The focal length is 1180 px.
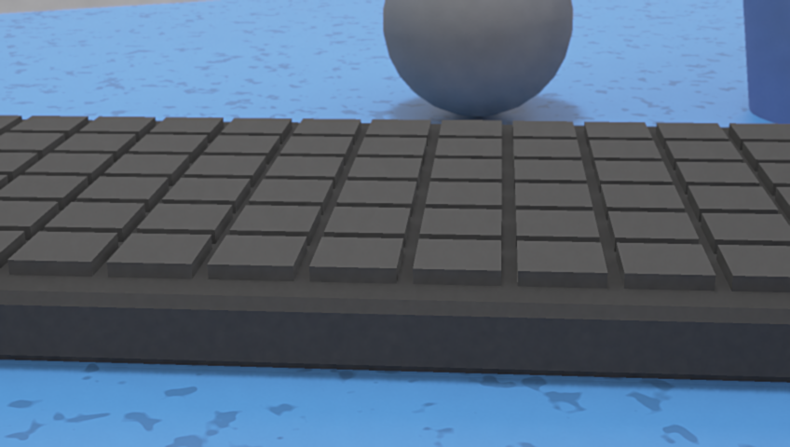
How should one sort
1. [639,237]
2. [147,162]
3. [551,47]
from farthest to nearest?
[551,47] → [147,162] → [639,237]

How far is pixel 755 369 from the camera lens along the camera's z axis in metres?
0.205

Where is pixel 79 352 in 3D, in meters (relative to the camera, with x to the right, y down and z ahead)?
(-0.057, 0.024, 0.216)

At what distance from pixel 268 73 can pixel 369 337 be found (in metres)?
0.269

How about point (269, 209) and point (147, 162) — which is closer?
point (269, 209)

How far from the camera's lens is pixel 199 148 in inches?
11.78

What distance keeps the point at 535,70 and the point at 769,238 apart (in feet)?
0.497

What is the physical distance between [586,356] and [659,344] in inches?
0.50

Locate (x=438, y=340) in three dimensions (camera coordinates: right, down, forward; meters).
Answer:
(0.008, 0.021, 0.209)

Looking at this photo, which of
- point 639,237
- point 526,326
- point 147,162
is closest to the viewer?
point 526,326

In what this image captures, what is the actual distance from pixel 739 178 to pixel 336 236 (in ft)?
0.312

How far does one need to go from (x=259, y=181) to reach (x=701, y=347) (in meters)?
0.116

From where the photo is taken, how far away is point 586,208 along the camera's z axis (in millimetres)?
248

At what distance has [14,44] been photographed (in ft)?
1.732

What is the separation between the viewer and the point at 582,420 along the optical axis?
7.70 inches

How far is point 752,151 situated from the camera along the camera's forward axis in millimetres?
287

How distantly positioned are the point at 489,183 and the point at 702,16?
0.355m

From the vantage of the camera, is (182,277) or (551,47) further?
(551,47)

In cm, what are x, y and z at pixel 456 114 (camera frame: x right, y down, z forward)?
(2.0, -3.6, 38.9)

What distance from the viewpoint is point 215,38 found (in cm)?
53.6

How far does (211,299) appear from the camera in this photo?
21.1 cm

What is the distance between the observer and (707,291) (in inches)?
8.30

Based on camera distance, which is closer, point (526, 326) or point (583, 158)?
point (526, 326)
